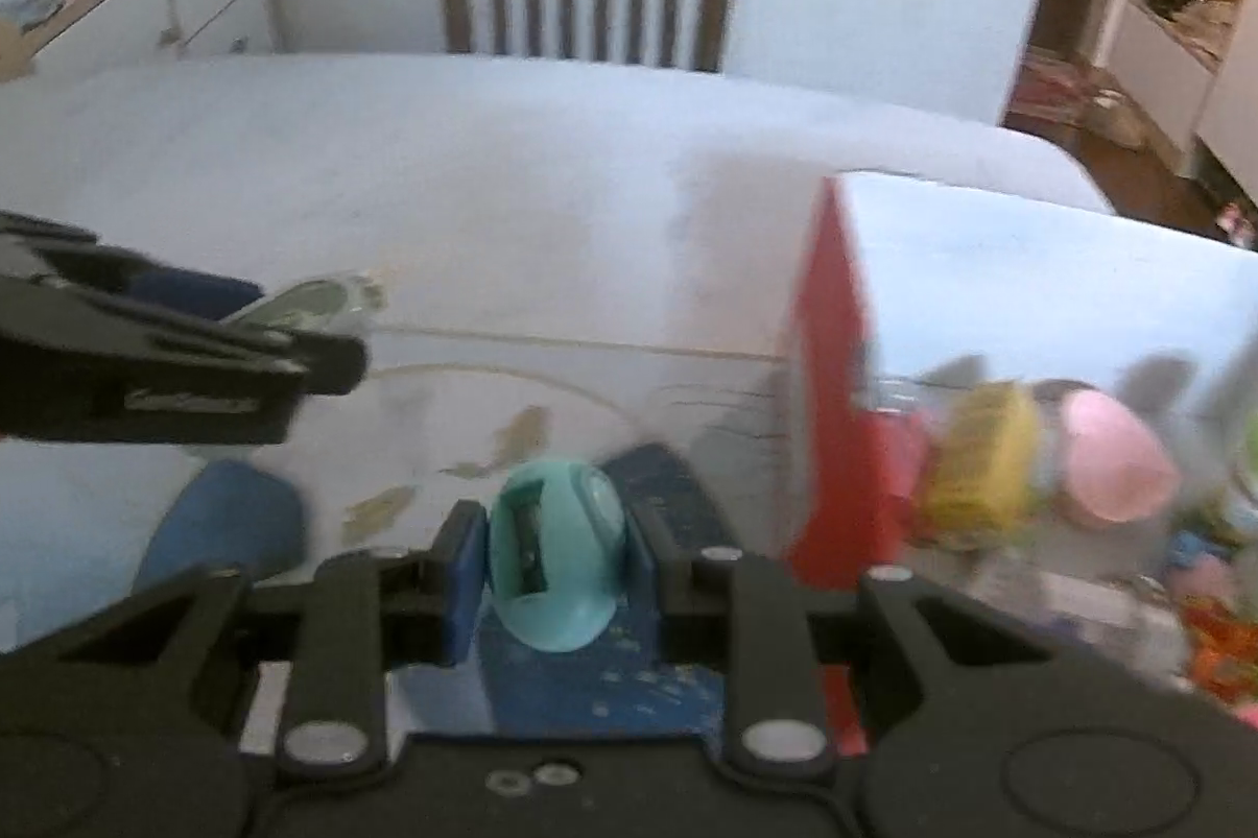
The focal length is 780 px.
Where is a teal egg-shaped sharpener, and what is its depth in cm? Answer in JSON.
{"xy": [561, 522], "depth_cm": 13.2}
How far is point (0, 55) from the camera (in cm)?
62.0
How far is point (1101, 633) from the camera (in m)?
0.216
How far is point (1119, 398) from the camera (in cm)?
32.9
